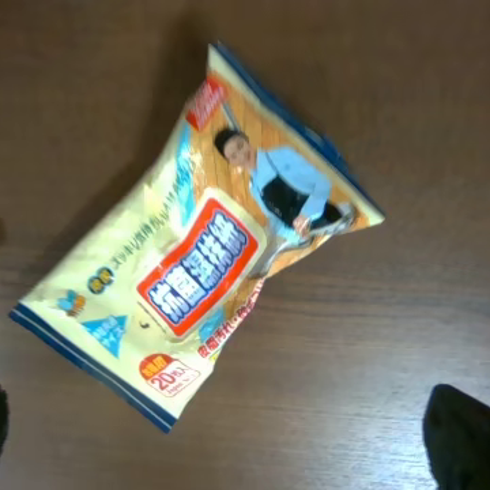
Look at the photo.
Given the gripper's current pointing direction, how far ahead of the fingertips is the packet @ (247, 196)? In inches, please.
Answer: Projected onto the approach axis, the distance from the fingertips to the packet @ (247, 196) comes to 6.3 inches.
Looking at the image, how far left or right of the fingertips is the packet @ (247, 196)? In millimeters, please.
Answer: Lining my fingers up with the packet @ (247, 196) takes a sideways move of 17 millimeters to the right.
